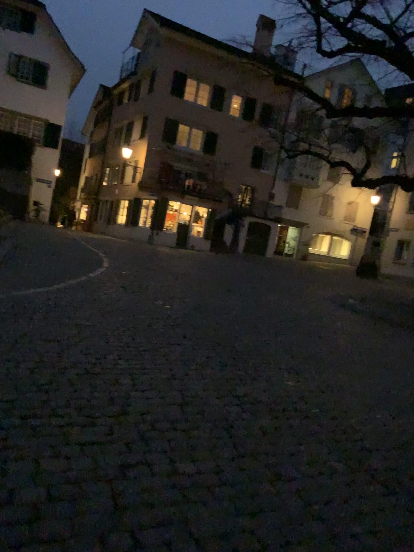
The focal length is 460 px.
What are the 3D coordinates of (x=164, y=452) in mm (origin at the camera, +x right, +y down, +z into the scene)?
(-241, 1037, 2588)

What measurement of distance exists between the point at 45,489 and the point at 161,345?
2.86 meters

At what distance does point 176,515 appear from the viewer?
6.73 feet

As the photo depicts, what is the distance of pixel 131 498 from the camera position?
83.7 inches

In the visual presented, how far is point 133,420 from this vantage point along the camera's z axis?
9.63ft

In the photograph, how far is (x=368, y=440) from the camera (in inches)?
131

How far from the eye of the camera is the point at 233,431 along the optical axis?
120 inches

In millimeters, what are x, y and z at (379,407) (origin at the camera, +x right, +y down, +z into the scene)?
(1565, 1243, 4121)

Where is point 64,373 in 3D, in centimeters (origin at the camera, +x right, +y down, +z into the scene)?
(-110, 80, 354)

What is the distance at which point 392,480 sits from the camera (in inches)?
108

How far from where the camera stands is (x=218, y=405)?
137 inches

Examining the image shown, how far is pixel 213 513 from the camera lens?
2113mm

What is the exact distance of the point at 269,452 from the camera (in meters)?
2.84

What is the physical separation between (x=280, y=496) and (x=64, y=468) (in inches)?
43.5

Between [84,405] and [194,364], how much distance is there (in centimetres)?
155
